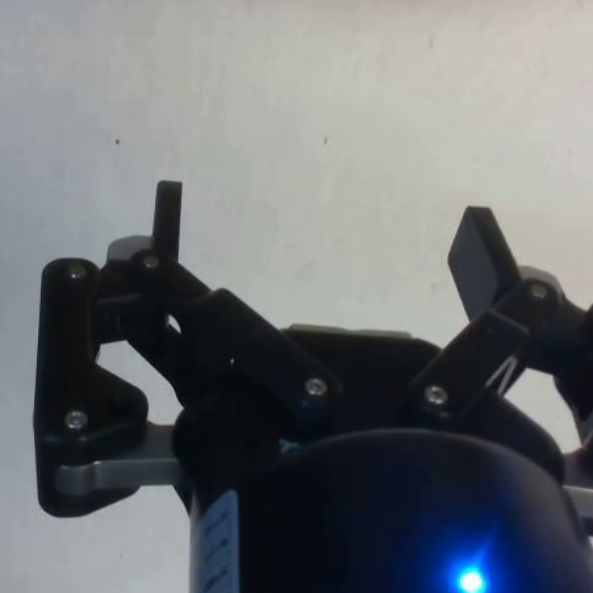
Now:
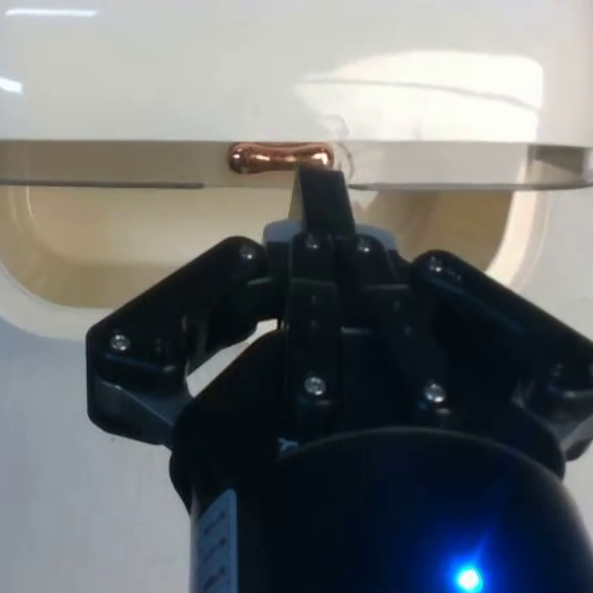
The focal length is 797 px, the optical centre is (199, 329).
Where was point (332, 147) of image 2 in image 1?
out of view
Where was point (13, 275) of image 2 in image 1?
out of view
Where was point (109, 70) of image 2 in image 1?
out of view
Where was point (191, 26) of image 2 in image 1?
out of view
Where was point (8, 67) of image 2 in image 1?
out of view
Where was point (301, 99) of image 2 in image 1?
out of view
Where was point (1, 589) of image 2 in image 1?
out of view
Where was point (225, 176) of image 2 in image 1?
out of view
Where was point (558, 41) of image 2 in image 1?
out of view
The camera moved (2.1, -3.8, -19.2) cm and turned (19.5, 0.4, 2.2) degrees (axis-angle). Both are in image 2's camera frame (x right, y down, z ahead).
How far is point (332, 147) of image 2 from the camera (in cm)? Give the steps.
Match in image 1: out of view, so can't triangulate
Depth by eye ≈ 33.3 cm
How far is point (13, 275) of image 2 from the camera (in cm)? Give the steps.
Match in image 1: out of view, so can't triangulate
Depth by eye ≈ 47.6 cm
